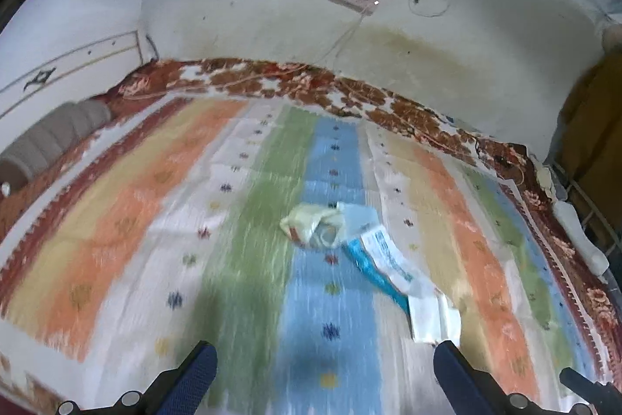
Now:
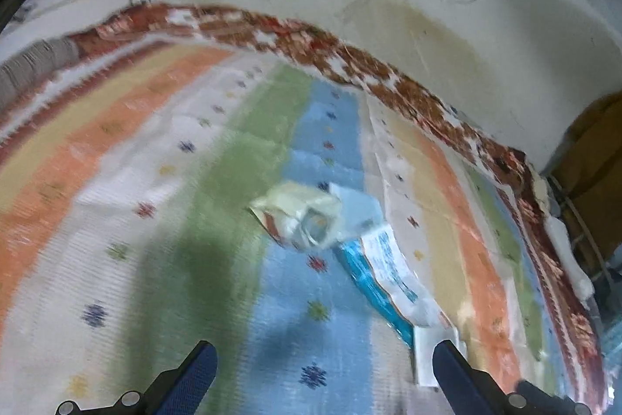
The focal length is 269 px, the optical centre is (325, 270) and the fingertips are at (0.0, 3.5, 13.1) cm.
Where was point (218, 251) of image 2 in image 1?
[259, 255]
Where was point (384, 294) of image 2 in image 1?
[384, 276]
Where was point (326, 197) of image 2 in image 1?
[331, 210]
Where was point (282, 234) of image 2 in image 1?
[303, 240]
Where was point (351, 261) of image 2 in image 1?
[354, 254]
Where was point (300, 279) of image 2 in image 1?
[318, 269]
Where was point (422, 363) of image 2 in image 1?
[417, 323]
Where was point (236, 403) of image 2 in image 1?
[276, 350]
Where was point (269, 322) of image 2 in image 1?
[297, 297]
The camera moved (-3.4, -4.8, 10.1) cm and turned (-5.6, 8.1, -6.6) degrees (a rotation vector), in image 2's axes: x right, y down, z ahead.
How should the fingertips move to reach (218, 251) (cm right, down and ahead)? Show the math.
Same point in image 1: (259, 255)
Lens distortion: small
Corrected for the turn = (259, 255) rotated by (5.6, -8.1, 6.6) degrees = (220, 217)
Shift in y = 217 - 251 = -34 px
Pixels from centre = 217 - 270 = -53 px
Depth = (focal length × move down - pixels from centre × move ahead) / shift = (269 × (-4.8) - (-53) × 10.1) / (-34) = (-1291.2 - (-535.3)) / (-34) = -755.9 / (-34) = 22.2 cm
Right of the camera ≈ -9.3 cm
Down from the camera ≈ -1.6 cm
From the fingertips = (right, down, depth) - fingertips = (-9.3, -1.6, 22.2) - (0.0, 3.5, 13.1) = (-9.3, -5.1, 9.1) cm
Between the fingers? no
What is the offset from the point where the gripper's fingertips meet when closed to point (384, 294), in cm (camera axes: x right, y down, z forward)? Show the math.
Same point in image 1: (384, 276)
Lens distortion: small
Corrected for the turn = (384, 276) rotated by (5.6, -8.1, 6.6) degrees = (346, 254)
Shift in y = 254 - 294 = -40 px
Pixels from centre = 254 - 270 = -16 px
Depth = (focal length × move down - pixels from centre × move ahead) / shift = (269 × (-4.8) - (-16) × 10.1) / (-40) = (-1291.2 - (-161.6)) / (-40) = -1129.6 / (-40) = 28.2 cm
Right of the camera ≈ 6.4 cm
Down from the camera ≈ 2.6 cm
From the fingertips = (right, down, depth) - fingertips = (6.4, 2.6, 28.2) - (0.0, 3.5, 13.1) = (6.4, -0.9, 15.1) cm
Between the fingers? no
